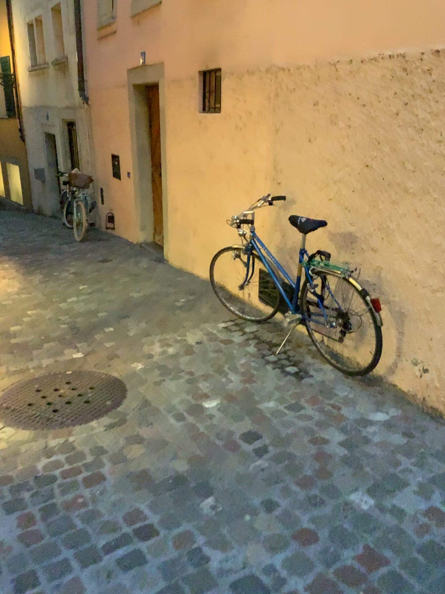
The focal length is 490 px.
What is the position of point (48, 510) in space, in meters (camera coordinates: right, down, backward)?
(-0.65, 0.83, -1.86)

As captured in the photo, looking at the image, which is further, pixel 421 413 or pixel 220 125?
pixel 220 125

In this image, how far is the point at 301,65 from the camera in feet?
10.7

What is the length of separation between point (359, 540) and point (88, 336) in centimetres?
255

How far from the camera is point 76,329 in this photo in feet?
12.8

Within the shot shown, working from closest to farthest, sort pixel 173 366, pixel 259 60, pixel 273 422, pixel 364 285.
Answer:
pixel 273 422 < pixel 364 285 < pixel 173 366 < pixel 259 60

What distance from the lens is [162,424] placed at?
98.7 inches

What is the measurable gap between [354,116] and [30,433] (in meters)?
2.44

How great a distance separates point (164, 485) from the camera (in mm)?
2021

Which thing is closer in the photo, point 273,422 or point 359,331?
point 273,422

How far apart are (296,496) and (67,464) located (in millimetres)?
989

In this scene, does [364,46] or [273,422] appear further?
[364,46]

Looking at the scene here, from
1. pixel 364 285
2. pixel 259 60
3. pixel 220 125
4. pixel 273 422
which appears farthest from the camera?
pixel 220 125

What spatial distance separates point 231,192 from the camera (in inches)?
172

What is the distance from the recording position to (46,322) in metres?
4.05

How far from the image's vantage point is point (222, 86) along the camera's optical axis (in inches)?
168

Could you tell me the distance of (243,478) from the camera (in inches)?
81.7

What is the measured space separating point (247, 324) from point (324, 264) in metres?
1.18

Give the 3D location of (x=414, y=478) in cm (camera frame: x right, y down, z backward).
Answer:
(81, 79, -208)

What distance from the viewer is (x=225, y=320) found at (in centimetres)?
403

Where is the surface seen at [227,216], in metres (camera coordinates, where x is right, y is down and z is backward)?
(0.05, -0.68, -4.50)

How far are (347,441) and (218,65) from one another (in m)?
3.40

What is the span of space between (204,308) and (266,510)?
2.55 metres
